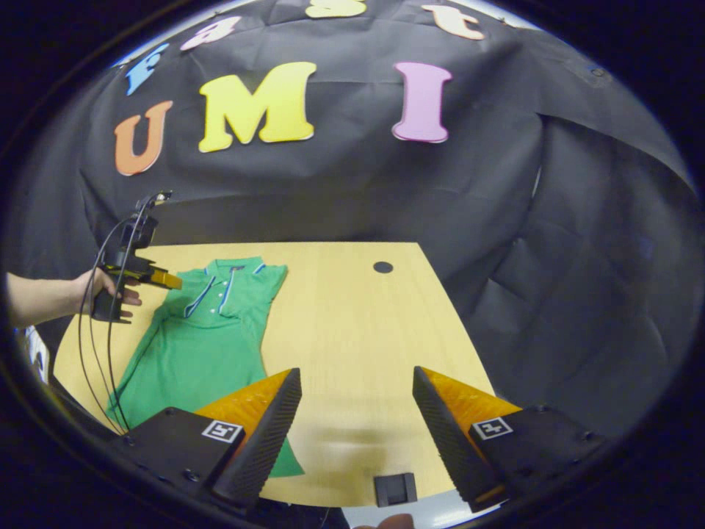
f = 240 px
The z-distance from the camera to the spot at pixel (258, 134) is 0.514 m.
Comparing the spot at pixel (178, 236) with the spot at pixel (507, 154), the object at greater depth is the spot at pixel (178, 236).
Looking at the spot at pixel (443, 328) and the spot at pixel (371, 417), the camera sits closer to the spot at pixel (371, 417).
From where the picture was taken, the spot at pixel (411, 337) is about 0.421 m away.
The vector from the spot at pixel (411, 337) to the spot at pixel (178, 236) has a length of 0.834 m.
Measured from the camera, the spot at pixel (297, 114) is 0.491 m away.
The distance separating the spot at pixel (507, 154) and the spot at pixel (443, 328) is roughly 0.621 m.
